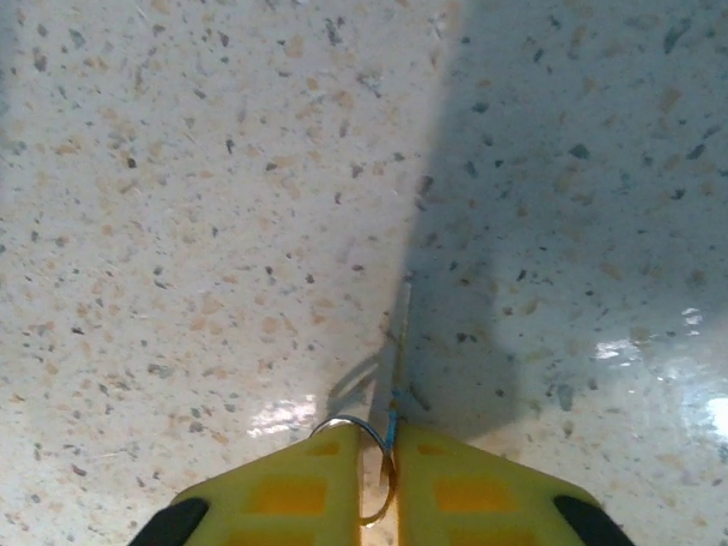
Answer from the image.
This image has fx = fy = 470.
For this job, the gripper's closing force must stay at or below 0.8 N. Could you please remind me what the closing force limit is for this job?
The closing force limit is 0.8 N.

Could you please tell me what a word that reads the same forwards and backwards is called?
A palindrome

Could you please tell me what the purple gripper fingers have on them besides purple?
The gripper fingers are actually yellow, with orange patches, rather than purple.

I need the actual distance from the spot @ column 399, row 330 to pixel column 52, row 324, not the on-screen one. In mm, please. Number only.
79

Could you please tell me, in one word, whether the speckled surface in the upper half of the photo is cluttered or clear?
Clear

Can you tell how far the spot @ column 399, row 330 is from the camera, in mm? Number only.
89

I'd like the distance from the camera to pixel column 266, row 293. In mm, please. Number only.
93

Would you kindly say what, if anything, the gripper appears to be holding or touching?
A thin metal ring is at the tips of the gripper's jaws, along with a slender item that has a bit of blue on it.

Find which of pixel column 601, row 76 and pixel column 52, row 324 lies farther from the camera.
pixel column 52, row 324

